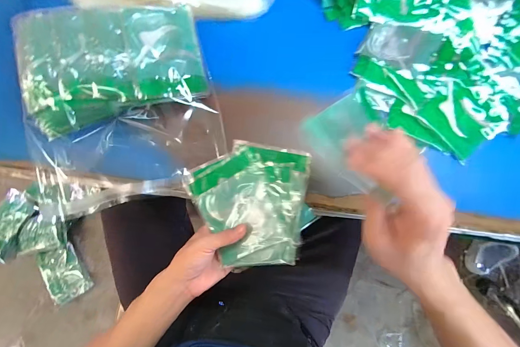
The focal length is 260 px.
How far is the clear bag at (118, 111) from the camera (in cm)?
38.7
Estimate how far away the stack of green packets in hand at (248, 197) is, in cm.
37.3
